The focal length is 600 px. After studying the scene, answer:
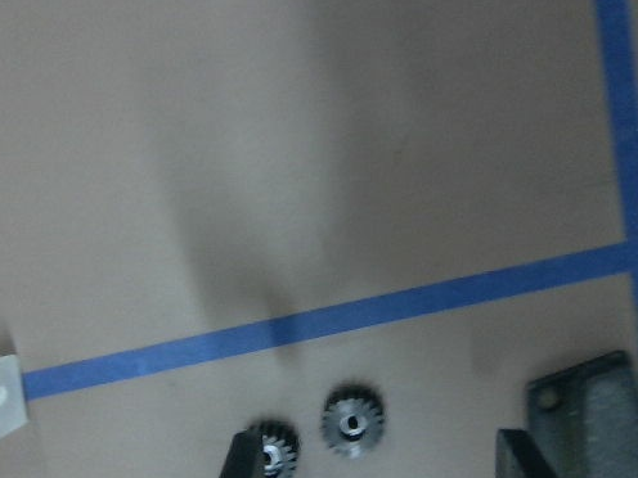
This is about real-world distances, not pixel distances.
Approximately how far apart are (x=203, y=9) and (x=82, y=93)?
48 millimetres

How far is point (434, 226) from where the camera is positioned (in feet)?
0.646

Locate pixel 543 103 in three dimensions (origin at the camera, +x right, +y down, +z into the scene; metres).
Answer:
(0.071, -0.043, 0.189)

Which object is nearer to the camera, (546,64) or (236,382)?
(546,64)

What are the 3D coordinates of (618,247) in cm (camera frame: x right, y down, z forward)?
(9.8, 0.3, 19.4)

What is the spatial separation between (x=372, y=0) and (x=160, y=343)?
13.4cm

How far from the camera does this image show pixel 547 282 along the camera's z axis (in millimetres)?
197

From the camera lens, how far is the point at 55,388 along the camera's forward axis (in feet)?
0.698

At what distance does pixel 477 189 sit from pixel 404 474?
104 millimetres

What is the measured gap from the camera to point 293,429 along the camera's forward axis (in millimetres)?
211

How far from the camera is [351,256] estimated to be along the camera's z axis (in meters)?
0.200

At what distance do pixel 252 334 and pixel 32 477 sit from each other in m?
0.098

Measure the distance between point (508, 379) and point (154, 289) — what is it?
125 mm

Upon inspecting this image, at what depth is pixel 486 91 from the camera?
0.190m

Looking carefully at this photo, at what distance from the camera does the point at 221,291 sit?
20.4 cm

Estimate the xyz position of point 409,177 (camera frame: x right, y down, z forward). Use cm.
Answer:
(3.0, -2.0, 19.5)

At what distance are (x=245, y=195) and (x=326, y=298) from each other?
44 mm

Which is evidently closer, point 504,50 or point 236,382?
point 504,50

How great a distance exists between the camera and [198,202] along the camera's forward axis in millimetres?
200

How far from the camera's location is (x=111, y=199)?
20.2 cm
